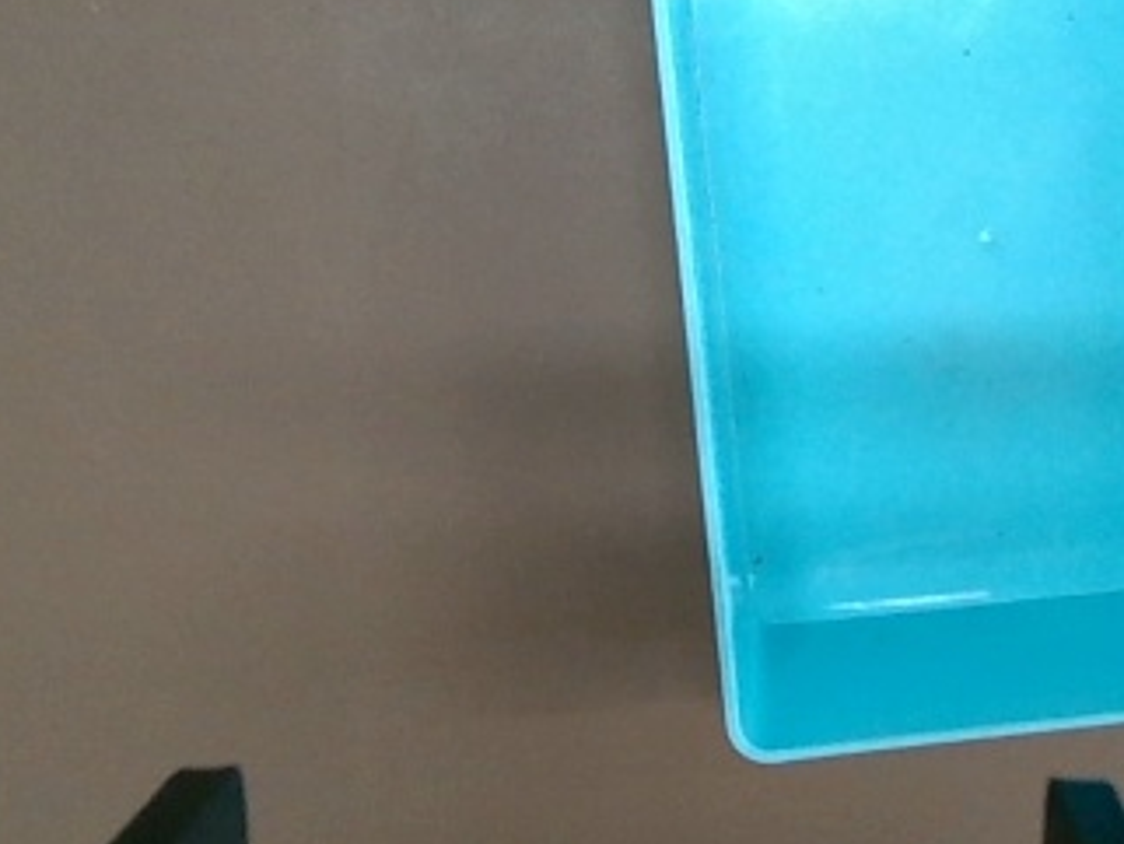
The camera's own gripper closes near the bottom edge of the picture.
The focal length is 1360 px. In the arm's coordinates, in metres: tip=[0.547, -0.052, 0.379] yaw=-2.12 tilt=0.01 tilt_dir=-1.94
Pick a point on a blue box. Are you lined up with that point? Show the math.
Blue box: at (1038, 36)
Spot straight below the gripper: (694, 405)
Error right in the image ≈ 0.135 m
Error up in the image ≈ 0.127 m
Image right, in the arm's axes = (cos(yaw), sin(yaw)) = (cos(-2.12), sin(-2.12)) = (-0.522, -0.853)
Image up, in the arm's axes = (-sin(yaw), cos(yaw)) = (0.853, -0.522)
Move = error right × image right + error up × image up = 0.135 × (-0.522, -0.853) + 0.127 × (0.853, -0.522) = (0.038, -0.181) m
Target = tip + move = (0.547, -0.052) + (0.038, -0.181) = (0.585, -0.233) m
Length of the move = √(0.038² + (-0.181)²) = 0.185 m
Lined up (within 0.02 m)? 0.185 ≥ 0.02, so no
